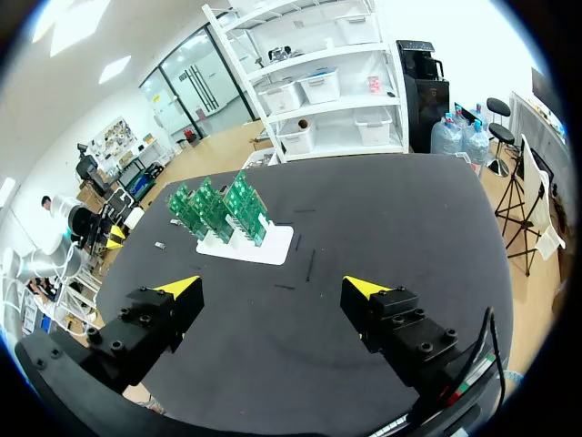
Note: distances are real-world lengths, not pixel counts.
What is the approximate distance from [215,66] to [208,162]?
1910mm

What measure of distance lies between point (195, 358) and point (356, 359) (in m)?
0.26

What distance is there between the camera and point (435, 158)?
334mm

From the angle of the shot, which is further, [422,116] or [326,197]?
[422,116]

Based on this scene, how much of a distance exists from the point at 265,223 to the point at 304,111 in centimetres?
126.4

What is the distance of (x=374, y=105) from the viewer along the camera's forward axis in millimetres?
1091

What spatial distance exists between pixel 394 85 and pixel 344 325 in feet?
5.78

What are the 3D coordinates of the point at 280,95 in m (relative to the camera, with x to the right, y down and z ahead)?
(0.018, -0.892, 1.274)

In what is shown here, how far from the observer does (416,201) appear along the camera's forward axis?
292mm

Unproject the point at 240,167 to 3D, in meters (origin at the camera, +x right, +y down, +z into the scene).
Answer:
(-0.460, -0.546, 2.271)

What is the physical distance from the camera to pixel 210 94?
125.17 inches

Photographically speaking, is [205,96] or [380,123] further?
[205,96]

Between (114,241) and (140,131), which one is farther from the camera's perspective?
(140,131)

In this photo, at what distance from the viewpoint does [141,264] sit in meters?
0.48

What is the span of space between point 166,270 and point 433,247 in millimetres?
573

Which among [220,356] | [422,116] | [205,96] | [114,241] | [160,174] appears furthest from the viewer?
[160,174]

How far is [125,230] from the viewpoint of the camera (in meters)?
2.19

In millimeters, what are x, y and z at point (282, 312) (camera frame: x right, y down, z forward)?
(6, 152, 261)

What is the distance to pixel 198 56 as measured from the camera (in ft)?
8.16

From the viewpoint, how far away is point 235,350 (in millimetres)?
236

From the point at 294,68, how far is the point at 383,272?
6.152 feet

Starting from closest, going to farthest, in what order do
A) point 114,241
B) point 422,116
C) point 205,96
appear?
point 114,241 < point 422,116 < point 205,96

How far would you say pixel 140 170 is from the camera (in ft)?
11.16
